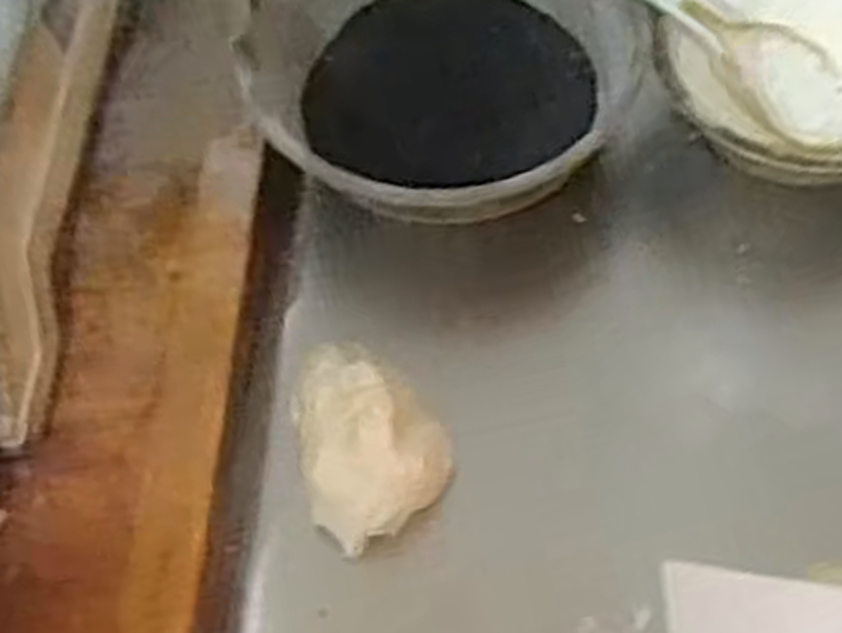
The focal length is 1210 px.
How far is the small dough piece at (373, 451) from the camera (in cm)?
56.7
